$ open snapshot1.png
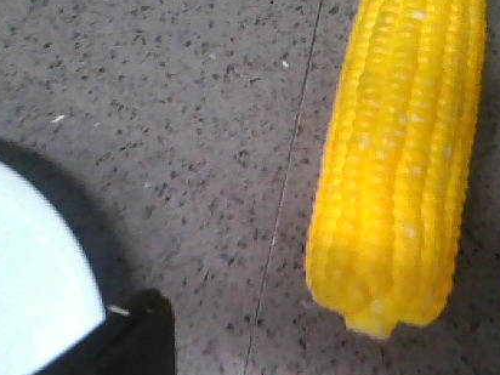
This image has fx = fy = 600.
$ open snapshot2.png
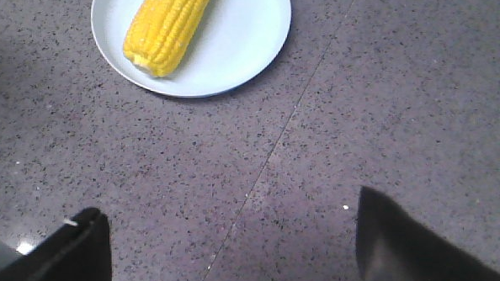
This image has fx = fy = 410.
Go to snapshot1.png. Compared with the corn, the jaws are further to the left in the image.
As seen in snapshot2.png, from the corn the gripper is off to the right.
